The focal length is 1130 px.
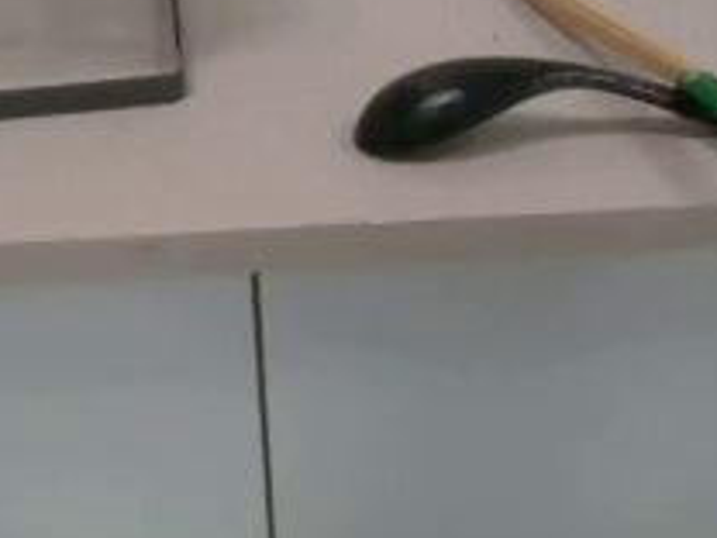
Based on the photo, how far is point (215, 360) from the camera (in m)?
0.404

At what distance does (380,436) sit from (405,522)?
0.051 meters

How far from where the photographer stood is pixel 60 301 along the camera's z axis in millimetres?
383

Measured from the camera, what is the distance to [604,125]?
0.410 m

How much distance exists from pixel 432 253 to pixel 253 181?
0.216ft

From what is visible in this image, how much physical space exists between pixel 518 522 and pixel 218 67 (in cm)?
22.3

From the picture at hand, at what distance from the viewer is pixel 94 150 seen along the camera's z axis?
1.319ft

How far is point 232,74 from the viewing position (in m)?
0.450

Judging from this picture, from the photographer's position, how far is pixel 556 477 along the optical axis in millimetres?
456

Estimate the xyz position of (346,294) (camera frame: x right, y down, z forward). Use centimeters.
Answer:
(-0.4, 1.0, 39.0)

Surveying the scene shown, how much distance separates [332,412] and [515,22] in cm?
18.6

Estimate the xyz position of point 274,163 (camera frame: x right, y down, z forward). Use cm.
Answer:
(-2.9, -3.5, 39.4)

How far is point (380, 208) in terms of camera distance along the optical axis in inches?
14.49

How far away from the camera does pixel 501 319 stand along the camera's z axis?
40.3 cm

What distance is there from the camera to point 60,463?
427 millimetres

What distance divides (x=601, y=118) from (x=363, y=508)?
178mm

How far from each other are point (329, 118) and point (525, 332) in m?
0.105

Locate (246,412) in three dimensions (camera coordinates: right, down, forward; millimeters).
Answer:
(-42, 54, 420)

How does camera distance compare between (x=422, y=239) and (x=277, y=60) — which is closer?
(x=422, y=239)
